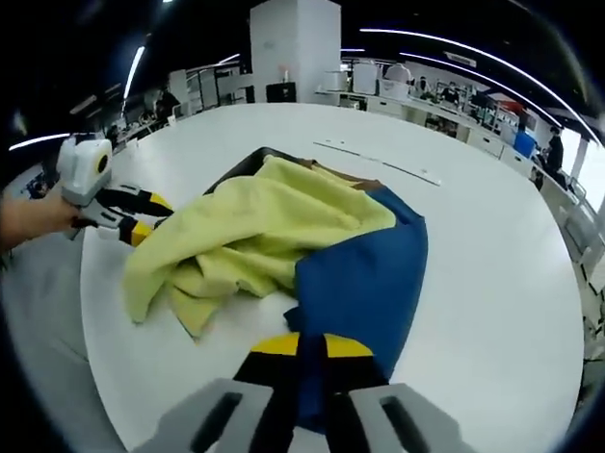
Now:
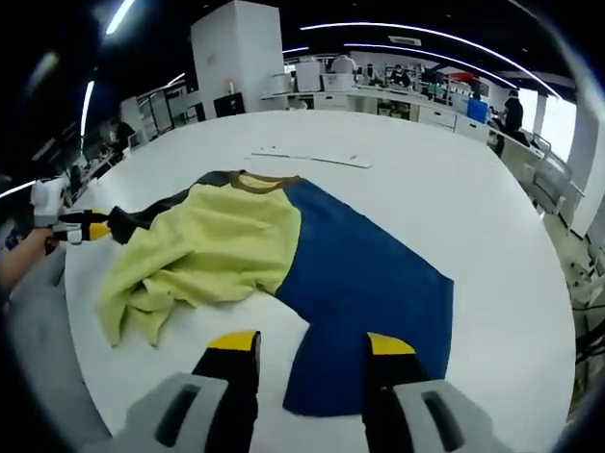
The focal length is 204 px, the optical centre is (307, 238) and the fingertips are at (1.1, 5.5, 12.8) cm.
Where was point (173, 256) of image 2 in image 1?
[242, 234]
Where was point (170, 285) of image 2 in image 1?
[232, 266]
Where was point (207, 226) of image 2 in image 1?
[287, 208]
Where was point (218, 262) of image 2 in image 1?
[290, 250]
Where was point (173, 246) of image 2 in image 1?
[244, 223]
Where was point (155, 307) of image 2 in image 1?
[208, 290]
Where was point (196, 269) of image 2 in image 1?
[264, 254]
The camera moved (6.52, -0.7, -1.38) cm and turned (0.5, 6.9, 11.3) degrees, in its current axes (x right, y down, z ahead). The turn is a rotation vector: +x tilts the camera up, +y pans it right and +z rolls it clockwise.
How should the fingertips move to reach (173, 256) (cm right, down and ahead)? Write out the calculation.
Same point in image 1: (242, 234)
Lens distortion: too large to triangulate
Depth ≈ 18.7 cm
Right of the camera ≈ -14.6 cm
Down from the camera ≈ 2.0 cm
Offset = (right, down, depth) - fingertips = (-14.6, 2.0, 18.7) - (1.1, 5.5, 12.8) = (-15.7, -3.5, 5.9) cm
Between the fingers? no
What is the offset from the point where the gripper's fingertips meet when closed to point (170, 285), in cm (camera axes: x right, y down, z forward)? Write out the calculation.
Same point in image 1: (232, 266)
Lens distortion: too large to triangulate
Depth ≈ 17.3 cm
Right of the camera ≈ -14.2 cm
Down from the camera ≈ 4.9 cm
Offset = (right, down, depth) - fingertips = (-14.2, 4.9, 17.3) - (1.1, 5.5, 12.8) = (-15.3, -0.6, 4.5) cm
Between the fingers? no
